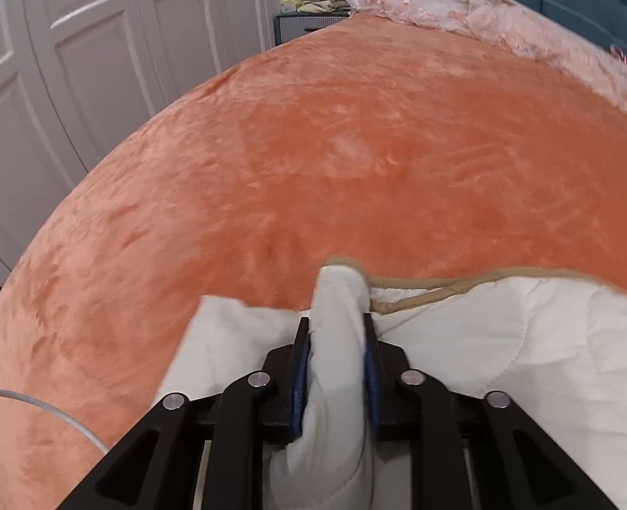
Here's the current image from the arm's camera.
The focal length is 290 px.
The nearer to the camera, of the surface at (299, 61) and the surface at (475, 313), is the surface at (475, 313).
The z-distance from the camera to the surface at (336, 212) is 7.2 inches.
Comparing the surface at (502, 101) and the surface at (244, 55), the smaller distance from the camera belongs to the surface at (502, 101).
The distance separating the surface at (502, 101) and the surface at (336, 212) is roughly 14.2 inches.
